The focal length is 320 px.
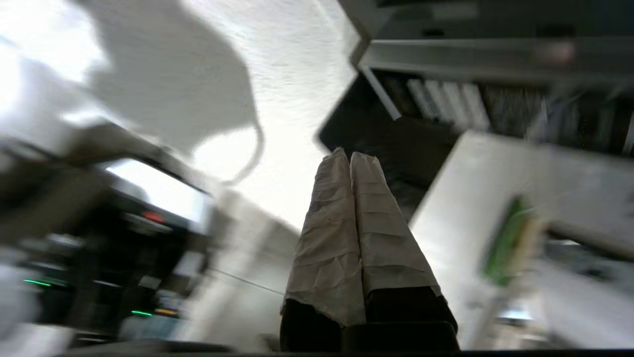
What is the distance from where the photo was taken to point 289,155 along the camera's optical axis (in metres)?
0.37

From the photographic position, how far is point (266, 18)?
30.1 centimetres

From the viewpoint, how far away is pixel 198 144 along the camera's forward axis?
0.951 ft

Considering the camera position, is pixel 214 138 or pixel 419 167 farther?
pixel 419 167

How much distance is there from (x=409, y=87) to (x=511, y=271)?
2.869 ft

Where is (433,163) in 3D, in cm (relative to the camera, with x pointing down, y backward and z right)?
(-3.3, -58.0, 21.1)

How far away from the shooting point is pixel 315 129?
382mm

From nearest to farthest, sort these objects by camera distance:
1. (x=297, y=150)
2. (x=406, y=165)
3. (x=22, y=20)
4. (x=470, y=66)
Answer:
(x=22, y=20), (x=470, y=66), (x=297, y=150), (x=406, y=165)

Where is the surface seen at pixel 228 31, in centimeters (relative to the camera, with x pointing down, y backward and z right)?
(-13.1, -28.1, -7.8)

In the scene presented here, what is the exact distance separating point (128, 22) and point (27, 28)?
0.188 feet

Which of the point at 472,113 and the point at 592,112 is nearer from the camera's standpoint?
the point at 592,112

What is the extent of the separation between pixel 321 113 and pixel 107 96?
218 mm

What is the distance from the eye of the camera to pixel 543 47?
221 mm

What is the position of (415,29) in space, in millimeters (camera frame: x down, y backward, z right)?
(-138, -290, 90)

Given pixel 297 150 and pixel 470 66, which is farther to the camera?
pixel 297 150

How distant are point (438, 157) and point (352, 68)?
0.928ft

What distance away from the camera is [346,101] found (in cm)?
39.9

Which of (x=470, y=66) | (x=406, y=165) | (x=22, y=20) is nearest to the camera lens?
(x=22, y=20)

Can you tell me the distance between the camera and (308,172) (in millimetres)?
397

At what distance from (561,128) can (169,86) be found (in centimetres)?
31.3

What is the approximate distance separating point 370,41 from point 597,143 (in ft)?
0.76

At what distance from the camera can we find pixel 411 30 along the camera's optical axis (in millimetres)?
296

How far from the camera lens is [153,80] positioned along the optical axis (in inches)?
9.86
